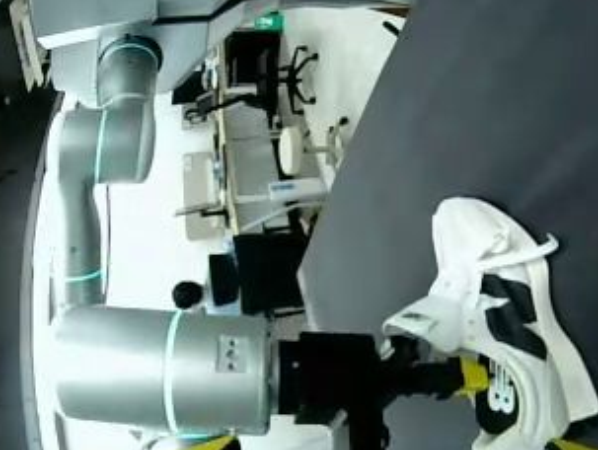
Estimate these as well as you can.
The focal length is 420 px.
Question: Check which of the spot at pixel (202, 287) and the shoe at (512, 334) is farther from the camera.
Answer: The spot at pixel (202, 287)

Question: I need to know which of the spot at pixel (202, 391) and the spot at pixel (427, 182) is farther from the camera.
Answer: The spot at pixel (427, 182)

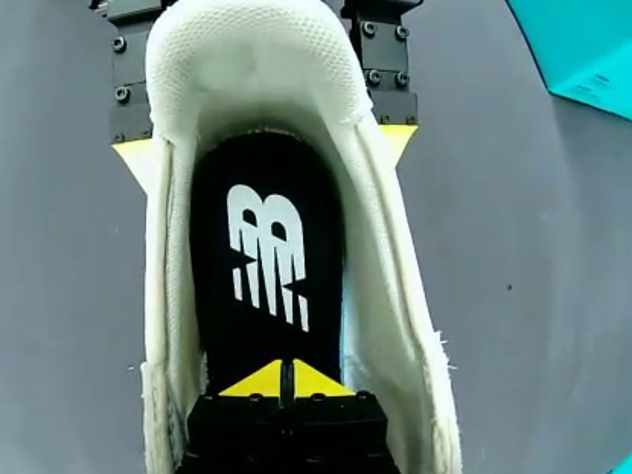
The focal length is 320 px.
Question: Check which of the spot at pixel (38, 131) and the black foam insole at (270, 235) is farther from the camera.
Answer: The spot at pixel (38, 131)

